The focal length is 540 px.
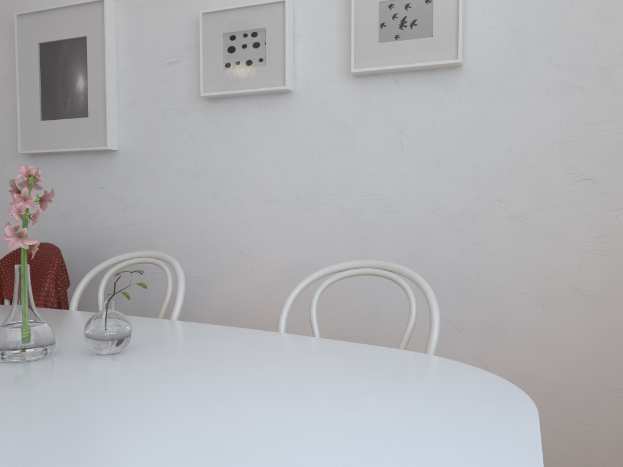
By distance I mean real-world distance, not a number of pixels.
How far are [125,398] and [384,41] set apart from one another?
3.95 ft

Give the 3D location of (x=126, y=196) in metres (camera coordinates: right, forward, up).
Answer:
(-0.67, 1.94, 0.17)

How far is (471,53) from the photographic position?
4.90 ft

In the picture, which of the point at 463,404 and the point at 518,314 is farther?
the point at 518,314

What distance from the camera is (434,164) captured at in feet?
5.07

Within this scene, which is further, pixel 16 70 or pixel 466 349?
pixel 16 70

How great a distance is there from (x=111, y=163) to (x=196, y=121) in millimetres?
385

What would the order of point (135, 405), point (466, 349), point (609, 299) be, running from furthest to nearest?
point (466, 349) → point (609, 299) → point (135, 405)

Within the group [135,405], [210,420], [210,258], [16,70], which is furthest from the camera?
[16,70]

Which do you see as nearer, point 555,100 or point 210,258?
point 555,100

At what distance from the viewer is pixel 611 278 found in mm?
1399

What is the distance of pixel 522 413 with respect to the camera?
0.71 metres

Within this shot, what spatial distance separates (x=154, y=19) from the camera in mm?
1859

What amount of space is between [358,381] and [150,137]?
136 centimetres

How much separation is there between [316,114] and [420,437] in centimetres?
121

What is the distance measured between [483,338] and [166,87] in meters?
1.32

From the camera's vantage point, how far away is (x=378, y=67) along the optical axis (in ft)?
5.06

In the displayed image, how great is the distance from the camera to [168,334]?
1156 mm

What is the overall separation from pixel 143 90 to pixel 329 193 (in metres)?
0.78

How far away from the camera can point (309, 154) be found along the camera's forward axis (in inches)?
66.2

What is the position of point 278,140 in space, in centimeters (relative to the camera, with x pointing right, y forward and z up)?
(-11, 172, 33)

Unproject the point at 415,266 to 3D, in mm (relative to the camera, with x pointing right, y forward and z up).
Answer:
(304, 1581, -70)

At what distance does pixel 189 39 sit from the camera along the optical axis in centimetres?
181
